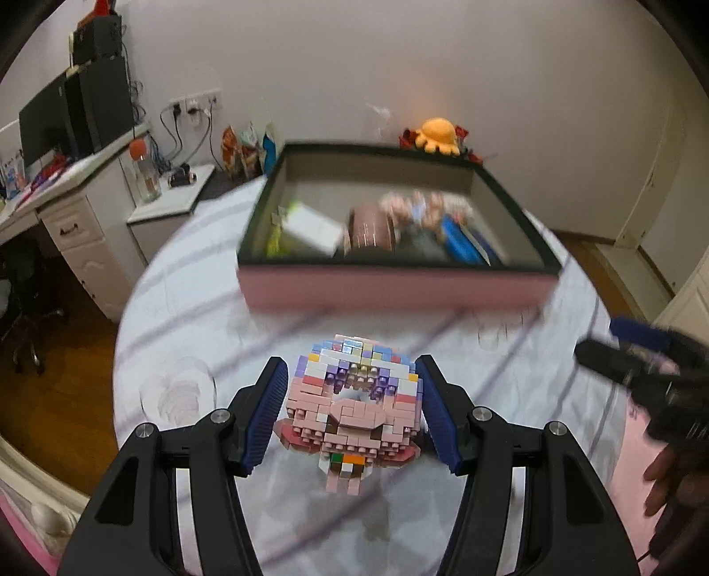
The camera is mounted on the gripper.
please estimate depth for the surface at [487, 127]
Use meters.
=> ~1.044 meters
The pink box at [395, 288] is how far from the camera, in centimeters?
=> ~20.4 centimeters
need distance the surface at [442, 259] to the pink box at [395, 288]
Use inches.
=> ~1.6 inches
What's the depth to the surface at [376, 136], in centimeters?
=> ~98.3 centimeters
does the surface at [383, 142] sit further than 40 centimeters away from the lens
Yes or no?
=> yes
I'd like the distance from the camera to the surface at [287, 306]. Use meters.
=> ~0.213 meters
